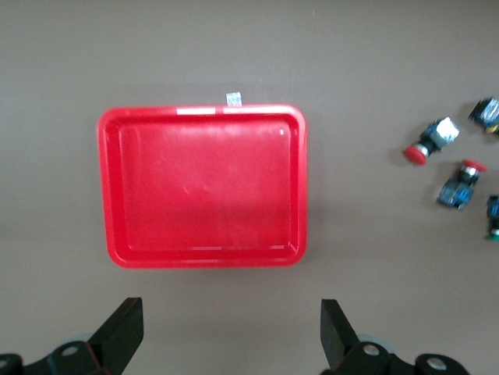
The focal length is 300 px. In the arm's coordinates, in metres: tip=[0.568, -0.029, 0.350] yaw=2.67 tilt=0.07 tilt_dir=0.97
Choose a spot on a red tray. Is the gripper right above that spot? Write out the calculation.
Red tray: at (205, 183)
Going straight down, the gripper lands at: (248, 193)
Offset right in the picture ≈ -0.073 m
Offset up in the picture ≈ 0.019 m
Picture right, in the arm's axes = (cos(yaw), sin(yaw)) = (cos(2.67), sin(2.67)) = (-0.891, 0.454)
Picture up, in the arm's axes = (-sin(yaw), cos(yaw)) = (-0.454, -0.891)
Move = offset right × picture right + offset up × picture up = -0.073 × (-0.891, 0.454) + 0.019 × (-0.454, -0.891) = (0.056, -0.050) m
Goal = tip + move = (0.568, -0.029) + (0.056, -0.050) = (0.624, -0.079) m
Length of the move = √(0.056² + (-0.050)²) = 0.075 m
Lined up (within 0.02 m)? 0.075 ≥ 0.02, so no
